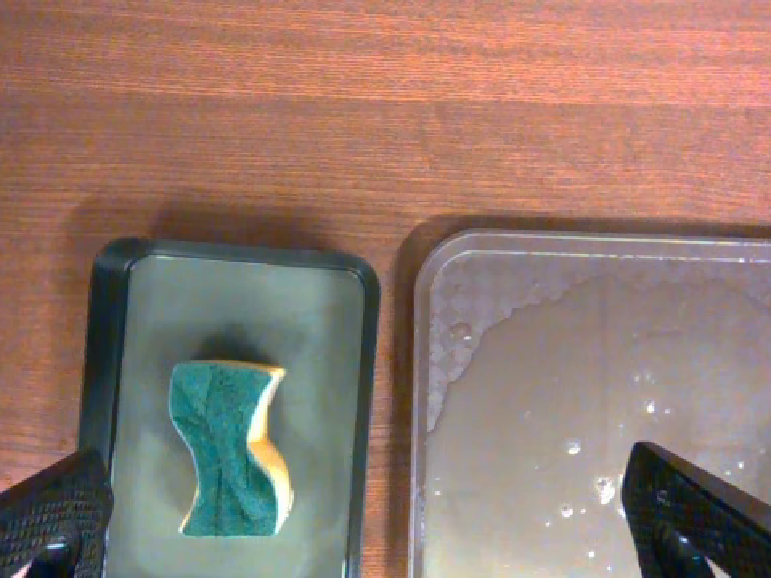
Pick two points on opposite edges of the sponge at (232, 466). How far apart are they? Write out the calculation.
True size ≈ 11.7 cm
Edges: (225, 360), (237, 539)
Size in the image = √((237 − 225)² + (539 − 360)²) = 179 px
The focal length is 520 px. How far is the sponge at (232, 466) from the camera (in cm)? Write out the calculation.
Depth = focal length × true size / size in the image = 520 × 11.7 / 179 = 34.0 cm
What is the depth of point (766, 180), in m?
0.404
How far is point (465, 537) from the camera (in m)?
0.377
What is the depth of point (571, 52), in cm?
40.2
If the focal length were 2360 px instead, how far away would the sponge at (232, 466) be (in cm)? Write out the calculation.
Depth = focal length × true size / size in the image = 2360 × 11.7 / 179 = 154.3 cm
